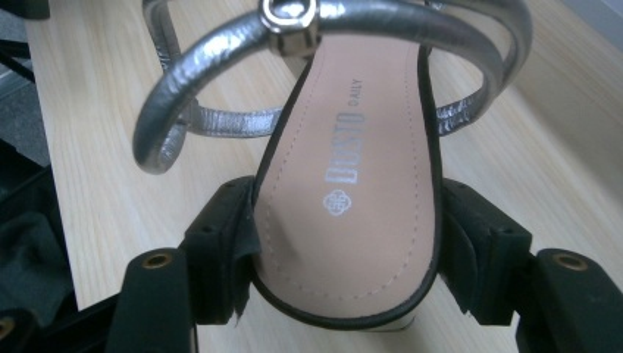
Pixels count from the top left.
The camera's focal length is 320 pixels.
How do pixel <37, 72> and pixel <21, 111> compare, which is closer to the camera?
1) pixel <21, 111>
2) pixel <37, 72>
=> 2
how about pixel <251, 266>, is it farther than 48 mm from the camera
1) No
2) Yes
=> 2
Can you tell me whether pixel <88, 318> or pixel <68, 305> is closer to the camera?
1) pixel <88, 318>
2) pixel <68, 305>
=> 1
How far off is pixel <266, 96> from whoever took this picture?
1) 106 mm
2) 519 mm
3) 180 mm
4) 305 mm
=> 3
